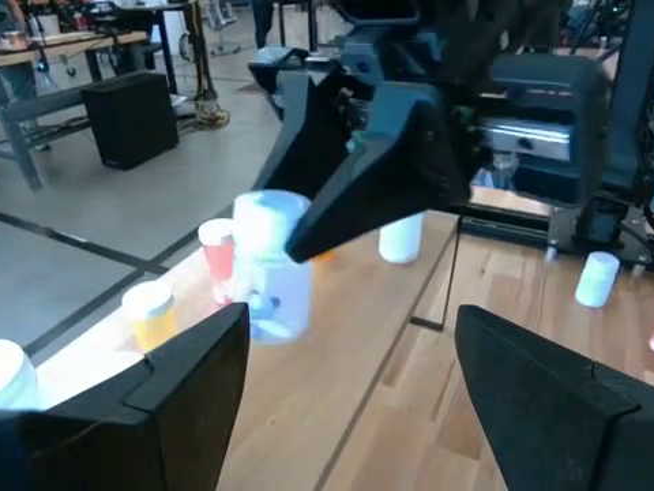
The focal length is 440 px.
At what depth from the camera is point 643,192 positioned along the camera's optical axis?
22.40 inches

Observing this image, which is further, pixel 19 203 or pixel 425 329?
pixel 19 203

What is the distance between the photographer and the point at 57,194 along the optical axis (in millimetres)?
2927

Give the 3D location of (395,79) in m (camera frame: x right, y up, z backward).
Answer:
(0.031, 0.075, -0.201)

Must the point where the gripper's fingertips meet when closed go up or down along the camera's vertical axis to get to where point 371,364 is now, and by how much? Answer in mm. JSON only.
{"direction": "down", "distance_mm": 55}

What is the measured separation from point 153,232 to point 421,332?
2239 mm

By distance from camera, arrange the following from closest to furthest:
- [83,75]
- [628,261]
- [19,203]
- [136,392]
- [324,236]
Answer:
[136,392] < [324,236] < [628,261] < [19,203] < [83,75]

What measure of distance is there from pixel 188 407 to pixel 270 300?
11.7 cm

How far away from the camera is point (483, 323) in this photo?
0.093 metres

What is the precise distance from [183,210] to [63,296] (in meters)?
0.903

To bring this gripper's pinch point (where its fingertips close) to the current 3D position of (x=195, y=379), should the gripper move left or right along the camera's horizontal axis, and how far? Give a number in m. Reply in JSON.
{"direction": "left", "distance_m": 0.029}

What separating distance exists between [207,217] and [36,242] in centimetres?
94.1

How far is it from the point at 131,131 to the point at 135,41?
3.013 ft

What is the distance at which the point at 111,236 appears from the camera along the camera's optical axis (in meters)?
2.431

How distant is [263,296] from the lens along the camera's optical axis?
0.182m

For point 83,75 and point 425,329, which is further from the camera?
point 83,75

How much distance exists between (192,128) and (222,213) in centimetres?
185.3

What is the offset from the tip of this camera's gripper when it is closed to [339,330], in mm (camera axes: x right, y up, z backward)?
(0, -38, -193)

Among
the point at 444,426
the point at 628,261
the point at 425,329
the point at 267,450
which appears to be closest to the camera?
the point at 267,450

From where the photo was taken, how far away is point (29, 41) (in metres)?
2.812

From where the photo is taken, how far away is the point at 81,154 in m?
3.537

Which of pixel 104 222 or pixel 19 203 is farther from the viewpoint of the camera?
pixel 19 203

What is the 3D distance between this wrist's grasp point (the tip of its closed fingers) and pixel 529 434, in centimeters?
4.4

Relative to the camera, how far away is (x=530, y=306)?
545 millimetres

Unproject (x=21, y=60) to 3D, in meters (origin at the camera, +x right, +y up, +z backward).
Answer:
(-1.832, 1.105, -2.599)

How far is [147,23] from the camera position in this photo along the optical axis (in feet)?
13.519

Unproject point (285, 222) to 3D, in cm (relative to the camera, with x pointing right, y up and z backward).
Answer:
(-1.7, 0.9, -17.5)
